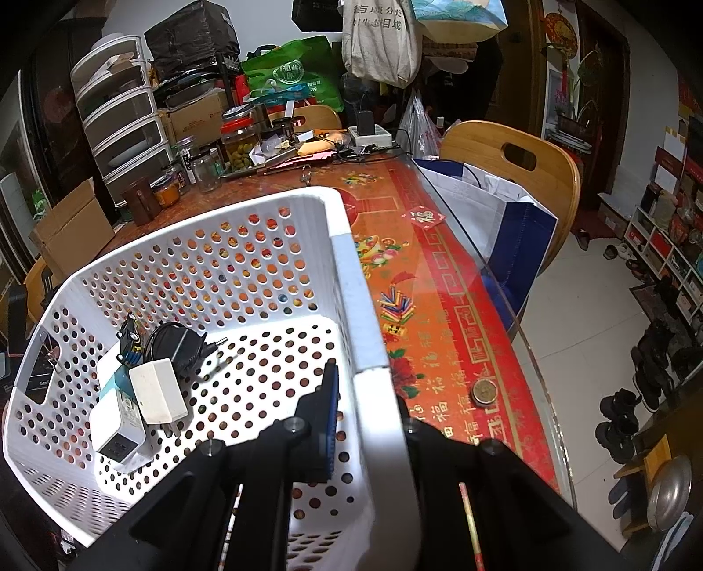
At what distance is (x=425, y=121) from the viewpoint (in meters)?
0.663

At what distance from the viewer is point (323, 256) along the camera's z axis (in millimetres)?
192

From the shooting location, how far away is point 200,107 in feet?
2.397

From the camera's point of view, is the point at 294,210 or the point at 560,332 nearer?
the point at 294,210

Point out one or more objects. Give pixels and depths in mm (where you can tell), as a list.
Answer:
- coin (483, 390): 183 mm
- white charger (158, 390): 158 mm
- black plug (172, 343): 194 mm
- wooden chair (519, 162): 480 mm
- white-and-teal adapter (118, 431)

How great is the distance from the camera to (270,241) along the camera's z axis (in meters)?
0.186

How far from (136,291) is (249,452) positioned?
0.689 ft

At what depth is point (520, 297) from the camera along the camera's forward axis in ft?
1.615

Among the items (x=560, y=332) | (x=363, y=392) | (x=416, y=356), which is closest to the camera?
(x=363, y=392)

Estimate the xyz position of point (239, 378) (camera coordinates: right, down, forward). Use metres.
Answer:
(-0.091, 0.064, 0.204)

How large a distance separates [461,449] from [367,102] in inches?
47.26

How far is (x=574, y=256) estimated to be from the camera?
1.367 m

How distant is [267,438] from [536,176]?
595 millimetres

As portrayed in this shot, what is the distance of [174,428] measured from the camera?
0.544ft

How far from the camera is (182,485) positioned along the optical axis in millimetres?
49

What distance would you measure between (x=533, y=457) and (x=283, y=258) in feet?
0.809

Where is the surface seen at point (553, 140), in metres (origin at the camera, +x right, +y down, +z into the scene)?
(1.487, -1.171, 1.267)

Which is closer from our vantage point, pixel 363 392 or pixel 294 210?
pixel 363 392
